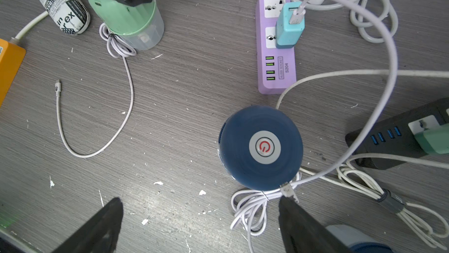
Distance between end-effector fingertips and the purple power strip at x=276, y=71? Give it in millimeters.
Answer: The fingertips are 220 mm from the purple power strip at x=276, y=71.
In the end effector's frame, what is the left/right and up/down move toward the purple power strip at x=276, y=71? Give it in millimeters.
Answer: The alignment correction needed for the purple power strip at x=276, y=71 in the end effector's frame is 110 mm right and 25 mm up.
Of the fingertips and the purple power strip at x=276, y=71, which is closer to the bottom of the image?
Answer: The fingertips are closer to the bottom edge than the purple power strip at x=276, y=71.
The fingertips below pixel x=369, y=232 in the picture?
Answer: No.
